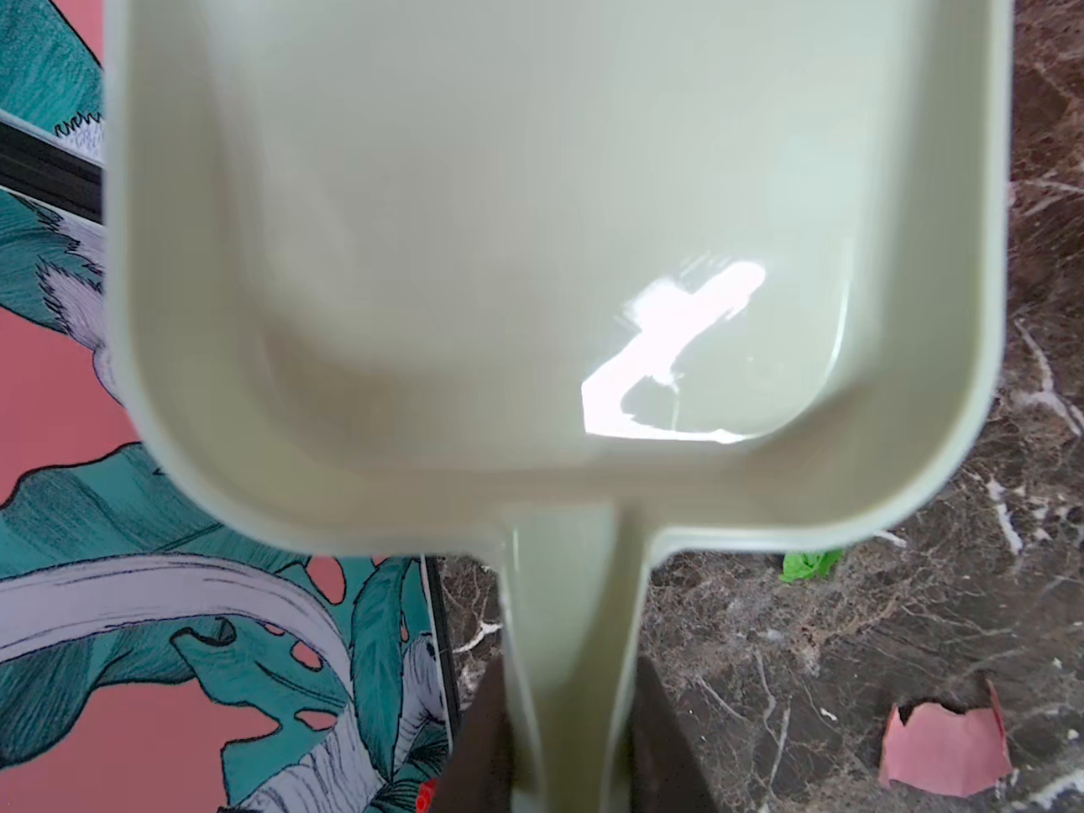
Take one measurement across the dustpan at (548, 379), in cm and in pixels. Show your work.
Physical span ~ 10.7 cm
Endpoints: (117, 379), (994, 379)
Apparent span = 994 - 117 = 877 px
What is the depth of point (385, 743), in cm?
47.9
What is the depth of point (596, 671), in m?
0.07
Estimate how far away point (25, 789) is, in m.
0.29
